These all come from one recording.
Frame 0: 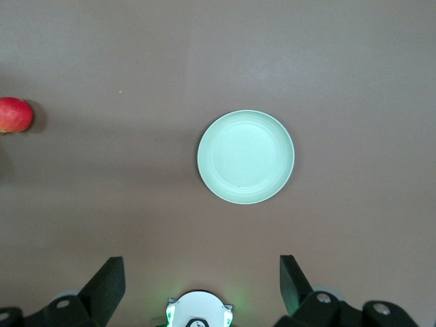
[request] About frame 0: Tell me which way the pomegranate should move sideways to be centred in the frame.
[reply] right
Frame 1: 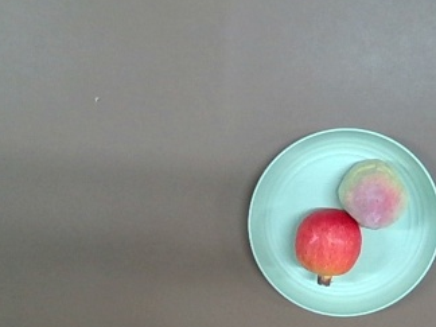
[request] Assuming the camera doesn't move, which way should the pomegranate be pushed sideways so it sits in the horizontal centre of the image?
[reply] left
